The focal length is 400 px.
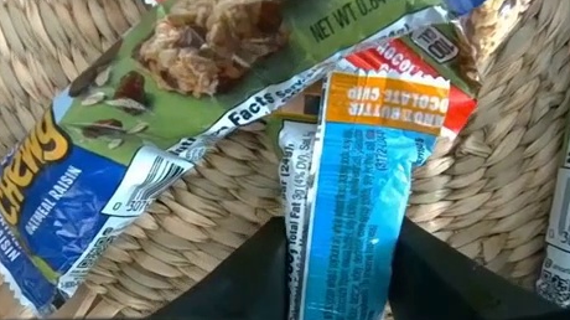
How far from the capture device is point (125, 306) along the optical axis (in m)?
0.117

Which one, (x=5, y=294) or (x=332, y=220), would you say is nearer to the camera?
(x=332, y=220)

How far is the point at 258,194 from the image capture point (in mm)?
110

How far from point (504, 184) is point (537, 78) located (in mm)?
29

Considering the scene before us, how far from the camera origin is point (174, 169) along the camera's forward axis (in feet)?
0.312

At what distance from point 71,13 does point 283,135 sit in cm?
6.8

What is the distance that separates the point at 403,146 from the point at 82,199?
0.233ft

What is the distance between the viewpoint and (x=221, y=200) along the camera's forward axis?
11.1cm

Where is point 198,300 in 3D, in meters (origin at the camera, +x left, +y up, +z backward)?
(0.013, -0.022, -0.063)

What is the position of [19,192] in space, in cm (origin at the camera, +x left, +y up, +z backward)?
(6.1, -0.8, -9.3)

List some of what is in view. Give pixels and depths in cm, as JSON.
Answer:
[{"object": "green-and-blue Chewy bar", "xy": [205, 51], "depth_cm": 7.9}]

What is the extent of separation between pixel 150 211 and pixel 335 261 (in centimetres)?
5.5

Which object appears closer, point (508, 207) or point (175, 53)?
point (175, 53)

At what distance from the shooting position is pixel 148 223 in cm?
11.3

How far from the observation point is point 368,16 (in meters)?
0.071

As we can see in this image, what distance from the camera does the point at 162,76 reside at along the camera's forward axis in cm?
8.1

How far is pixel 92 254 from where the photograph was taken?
9.7 cm

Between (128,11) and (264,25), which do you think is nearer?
(264,25)
